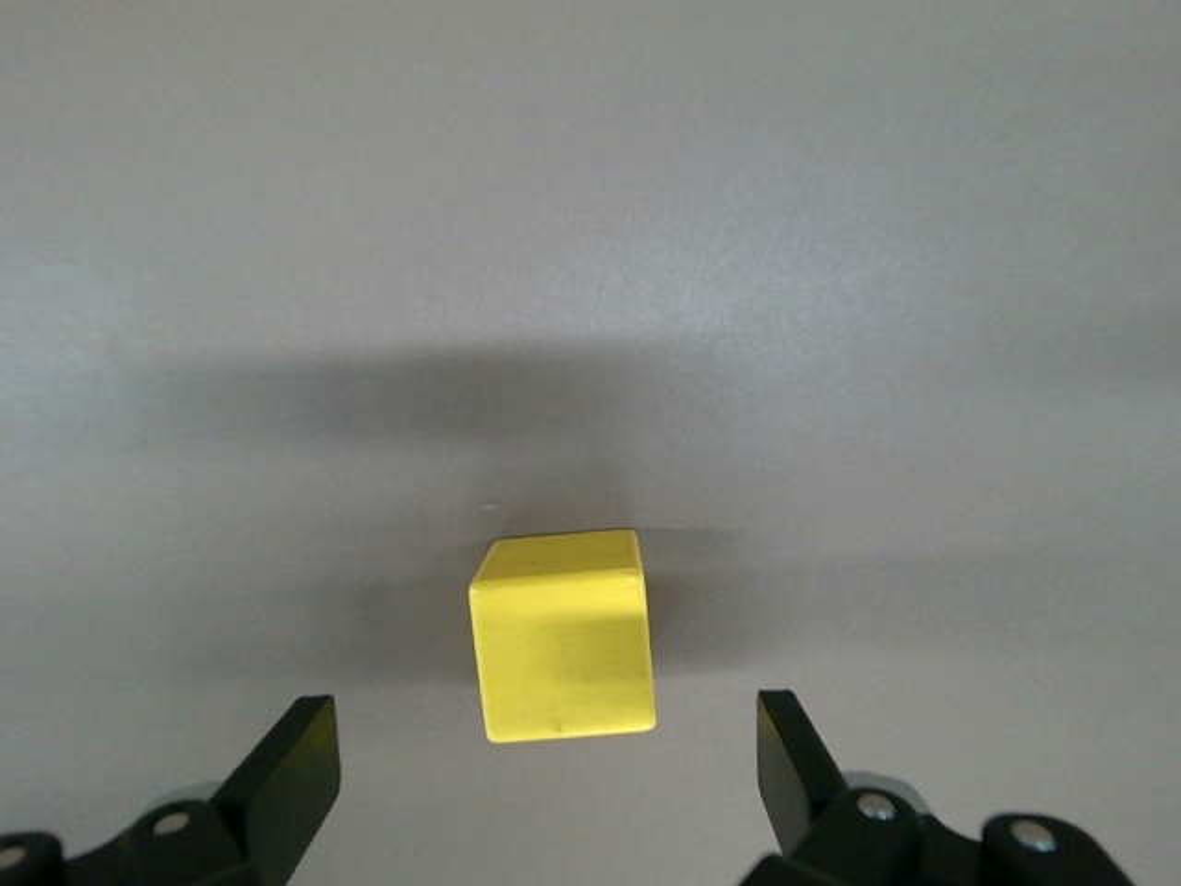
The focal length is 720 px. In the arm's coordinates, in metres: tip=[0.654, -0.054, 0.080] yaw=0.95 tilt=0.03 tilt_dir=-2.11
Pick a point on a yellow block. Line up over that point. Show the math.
Yellow block: at (560, 600)
Going straight down, the gripper lands at: (560, 634)
Error right in the image: about 0.000 m
Error up in the image: about 0.010 m
Image right, in the arm's axes = (cos(yaw), sin(yaw)) = (cos(0.95), sin(0.95)) = (0.582, 0.813)
Image up, in the arm's axes = (-sin(yaw), cos(yaw)) = (-0.813, 0.582)
Move = error right * image right + error up * image up = 0.000 * (0.582, 0.813) + 0.010 * (-0.813, 0.582) = (-0.008, 0.006) m
Target = tip + move = (0.654, -0.054) + (-0.008, 0.006) = (0.646, -0.048) m
Length of the move = sqrt((-0.008)^2 + 0.006^2) = 0.010 m
Lined up to begin with (within 0.02 m)? 0.010 < 0.02, so yes
